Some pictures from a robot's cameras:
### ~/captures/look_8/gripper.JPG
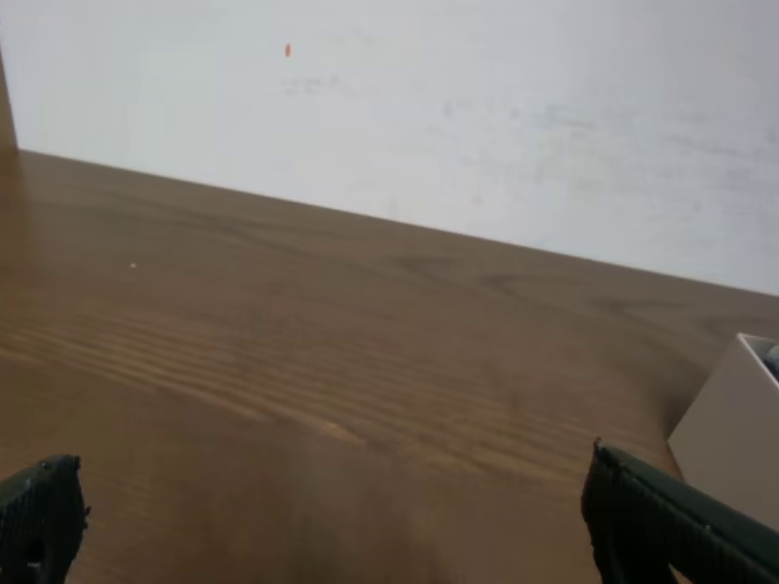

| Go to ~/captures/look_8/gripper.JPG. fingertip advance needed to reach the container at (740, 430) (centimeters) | 15.1 |
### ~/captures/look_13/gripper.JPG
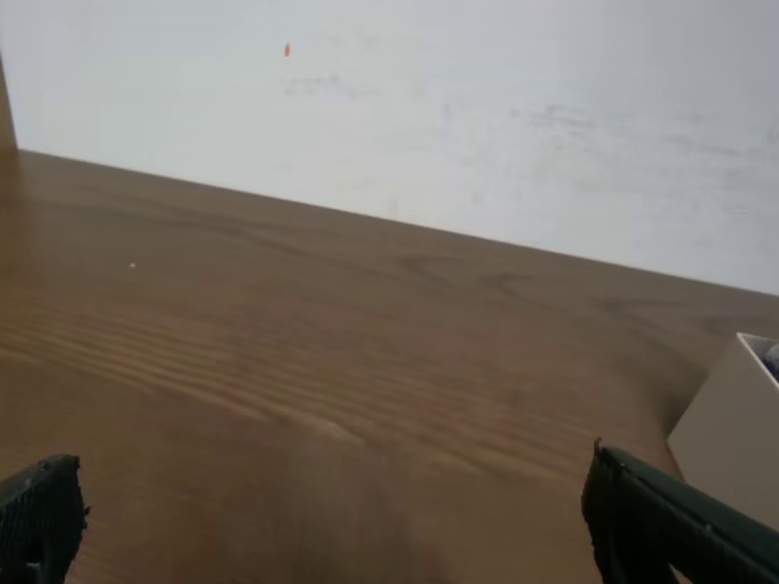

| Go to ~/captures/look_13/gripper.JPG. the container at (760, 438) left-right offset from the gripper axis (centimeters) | 22.2 to the right |
